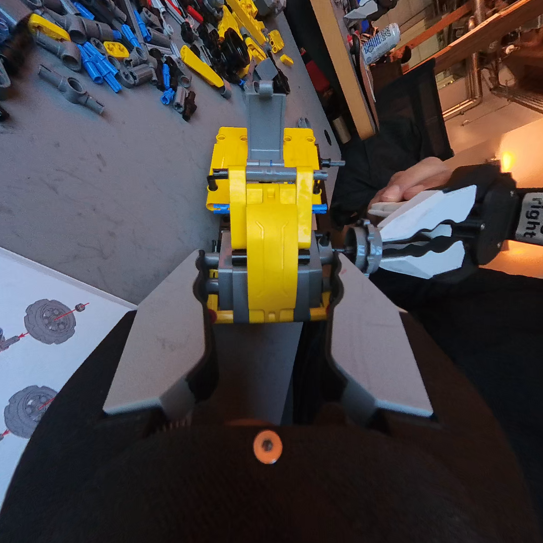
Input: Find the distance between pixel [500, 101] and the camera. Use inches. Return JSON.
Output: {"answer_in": 195.2}
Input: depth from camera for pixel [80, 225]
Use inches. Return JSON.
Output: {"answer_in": 4.1}
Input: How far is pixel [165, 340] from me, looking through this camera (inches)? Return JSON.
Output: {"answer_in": 3.0}
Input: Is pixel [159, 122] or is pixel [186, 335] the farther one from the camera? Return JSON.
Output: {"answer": "pixel [159, 122]"}
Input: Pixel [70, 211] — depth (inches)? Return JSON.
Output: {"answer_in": 4.0}
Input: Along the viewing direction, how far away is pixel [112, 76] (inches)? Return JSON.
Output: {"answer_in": 5.1}
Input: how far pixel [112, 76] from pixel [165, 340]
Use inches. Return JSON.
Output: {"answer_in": 5.7}
